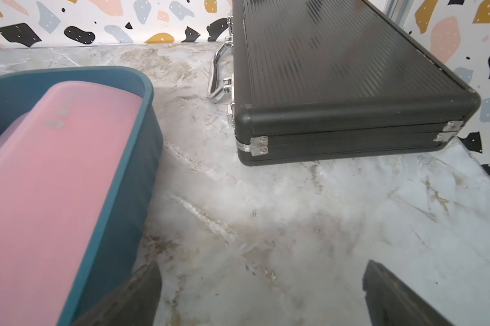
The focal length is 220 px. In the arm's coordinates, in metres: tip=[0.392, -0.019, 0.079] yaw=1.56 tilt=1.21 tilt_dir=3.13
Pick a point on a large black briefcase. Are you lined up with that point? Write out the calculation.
Large black briefcase: at (337, 87)
Where the gripper would land if lowered straight down: (264, 306)
Gap right in the image ≈ 0.061 m
Gap up in the image ≈ 0.135 m
Image right, in the arm's axes = (cos(yaw), sin(yaw)) = (cos(1.56), sin(1.56)) = (0.011, 1.000)
Image up, in the arm's axes = (-sin(yaw), cos(yaw)) = (-1.000, 0.011)
Move = gap right × image right + gap up × image up = 0.061 × (0.011, 1.000) + 0.135 × (-1.000, 0.011) = (-0.134, 0.062) m
New position = tip + move = (0.392, -0.019) + (-0.134, 0.062) = (0.258, 0.043) m
Length of the move = √((-0.134)² + 0.062²) = 0.148 m
Lined up (within 0.02 m)? 0.148 ≥ 0.02, so no
